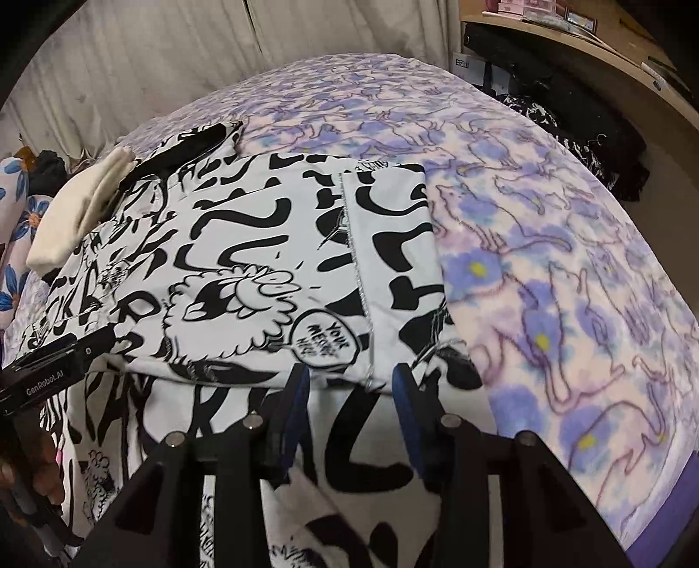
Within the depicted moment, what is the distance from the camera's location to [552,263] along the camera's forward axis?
18.4 cm

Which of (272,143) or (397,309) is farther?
(272,143)

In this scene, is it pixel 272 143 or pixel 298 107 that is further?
pixel 298 107

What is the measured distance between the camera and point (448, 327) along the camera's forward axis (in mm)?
153

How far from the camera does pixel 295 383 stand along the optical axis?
10.1 centimetres

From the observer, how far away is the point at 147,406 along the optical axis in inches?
5.95

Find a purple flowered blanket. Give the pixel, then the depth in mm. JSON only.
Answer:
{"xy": [546, 262], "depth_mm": 185}

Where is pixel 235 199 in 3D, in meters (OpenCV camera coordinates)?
(-0.132, -0.115, 0.269)

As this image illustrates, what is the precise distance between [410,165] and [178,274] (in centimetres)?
25.8

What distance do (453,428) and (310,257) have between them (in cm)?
16.9

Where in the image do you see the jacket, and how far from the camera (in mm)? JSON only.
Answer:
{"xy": [243, 245], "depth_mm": 228}

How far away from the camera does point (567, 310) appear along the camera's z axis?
6.20 inches

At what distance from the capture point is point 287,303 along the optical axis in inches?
7.13

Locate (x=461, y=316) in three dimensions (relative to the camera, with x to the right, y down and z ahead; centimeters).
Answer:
(7.4, 1.1, 16.9)

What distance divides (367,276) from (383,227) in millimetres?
53

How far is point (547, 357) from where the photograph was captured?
141mm

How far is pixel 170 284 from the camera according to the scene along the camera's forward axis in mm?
198

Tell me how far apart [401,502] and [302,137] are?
1.415 feet

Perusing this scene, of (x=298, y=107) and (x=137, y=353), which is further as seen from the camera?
(x=298, y=107)
